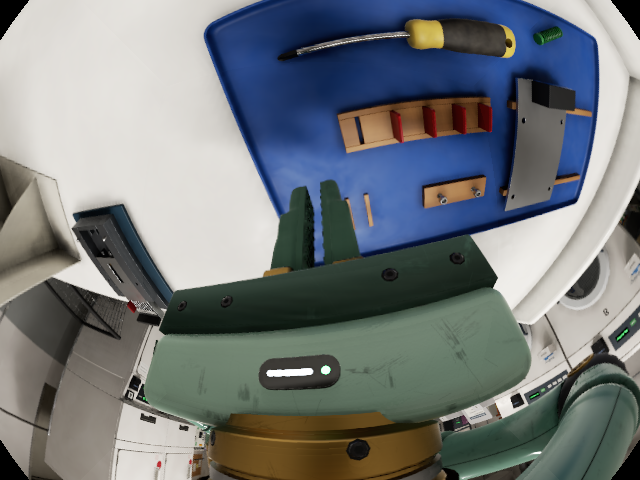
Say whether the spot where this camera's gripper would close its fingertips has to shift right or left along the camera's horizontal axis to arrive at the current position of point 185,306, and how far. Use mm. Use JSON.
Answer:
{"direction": "left", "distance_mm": 46}

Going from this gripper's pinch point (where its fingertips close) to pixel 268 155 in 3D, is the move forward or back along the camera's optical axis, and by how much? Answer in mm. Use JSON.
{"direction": "forward", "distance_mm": 41}

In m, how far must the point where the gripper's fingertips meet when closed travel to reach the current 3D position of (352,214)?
0.088

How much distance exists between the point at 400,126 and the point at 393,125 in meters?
0.015

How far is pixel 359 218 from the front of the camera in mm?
238

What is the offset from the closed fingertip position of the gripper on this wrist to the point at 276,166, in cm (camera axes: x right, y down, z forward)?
(-3.8, -3.8, 4.9)

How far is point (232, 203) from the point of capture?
22.6 centimetres

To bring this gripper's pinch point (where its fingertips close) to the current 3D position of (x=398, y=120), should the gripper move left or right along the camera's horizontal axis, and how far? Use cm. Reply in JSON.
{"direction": "right", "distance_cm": 6.1}

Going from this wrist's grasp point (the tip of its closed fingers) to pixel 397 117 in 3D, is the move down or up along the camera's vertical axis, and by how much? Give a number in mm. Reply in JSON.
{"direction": "up", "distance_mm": 63}

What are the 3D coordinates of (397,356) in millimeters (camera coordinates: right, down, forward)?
(16, 25, 42)

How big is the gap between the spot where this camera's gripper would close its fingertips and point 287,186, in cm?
7.2

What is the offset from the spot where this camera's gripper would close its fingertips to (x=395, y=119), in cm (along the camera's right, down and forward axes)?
(6.1, -6.4, 0.3)

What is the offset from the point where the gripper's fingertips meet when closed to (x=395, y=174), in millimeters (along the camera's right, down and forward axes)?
(75, -34, 55)

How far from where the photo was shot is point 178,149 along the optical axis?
182 mm

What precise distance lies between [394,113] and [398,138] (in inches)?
0.83

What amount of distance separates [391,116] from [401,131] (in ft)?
0.064

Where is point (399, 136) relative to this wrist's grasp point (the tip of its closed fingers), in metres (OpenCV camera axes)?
(0.064, -0.052, 0.008)

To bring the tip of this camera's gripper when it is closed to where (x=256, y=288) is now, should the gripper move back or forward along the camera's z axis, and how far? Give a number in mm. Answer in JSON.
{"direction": "back", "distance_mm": 82}

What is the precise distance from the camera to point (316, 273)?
0.219 feet

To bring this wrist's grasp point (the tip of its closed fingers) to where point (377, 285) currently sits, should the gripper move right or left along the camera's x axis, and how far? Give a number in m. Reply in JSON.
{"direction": "right", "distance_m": 0.017}
